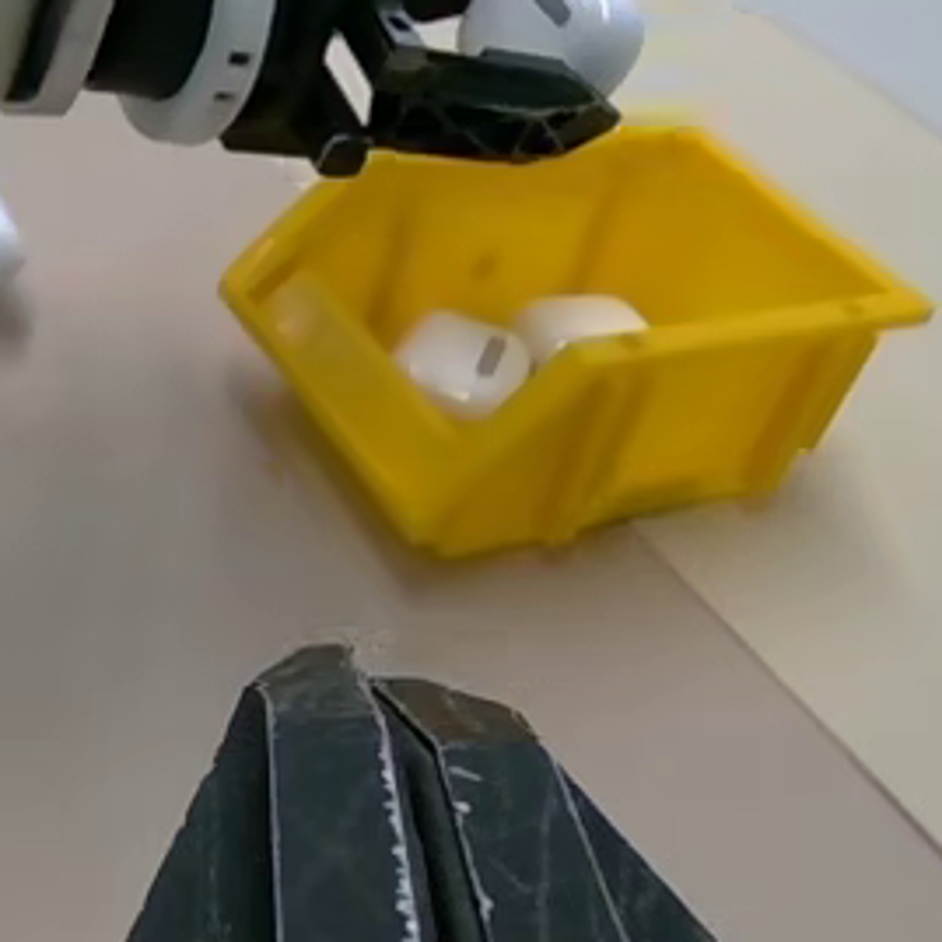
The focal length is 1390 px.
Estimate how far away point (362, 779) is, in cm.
7.2
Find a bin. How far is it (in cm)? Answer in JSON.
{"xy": [635, 421], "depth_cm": 35.9}
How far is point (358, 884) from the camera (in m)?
0.066
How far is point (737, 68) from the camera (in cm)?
72.6
